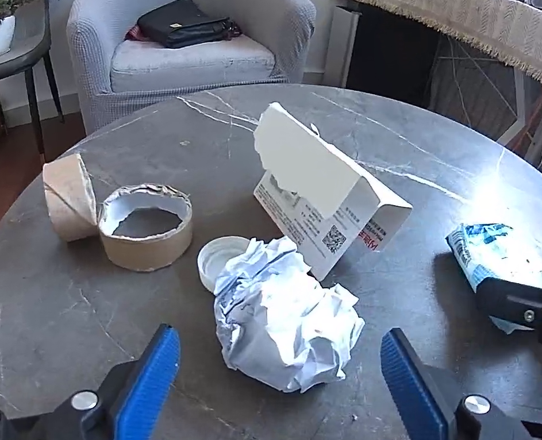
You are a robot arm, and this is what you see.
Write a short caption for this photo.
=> A robot gripper reaches toward assorted discarded items on a grey marbled table.
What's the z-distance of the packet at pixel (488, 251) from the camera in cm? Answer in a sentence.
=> From the viewpoint of this photo, the packet at pixel (488, 251) is 16.7 centimetres away.
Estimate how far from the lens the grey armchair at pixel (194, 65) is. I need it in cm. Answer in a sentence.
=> The grey armchair at pixel (194, 65) sits 89.8 centimetres from the camera.
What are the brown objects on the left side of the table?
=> Two cardboard rings, like tape rolls
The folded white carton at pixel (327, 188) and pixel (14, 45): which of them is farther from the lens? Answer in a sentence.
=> Depth comparison of the folded white carton at pixel (327, 188) and pixel (14, 45): the farther is pixel (14, 45).
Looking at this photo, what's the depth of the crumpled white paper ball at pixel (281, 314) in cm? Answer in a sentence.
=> The range from the camera to the crumpled white paper ball at pixel (281, 314) is 11.6 centimetres.
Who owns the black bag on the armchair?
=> Can't tell from the photo.
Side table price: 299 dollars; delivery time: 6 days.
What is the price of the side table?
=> The side table costs 299 dollars.
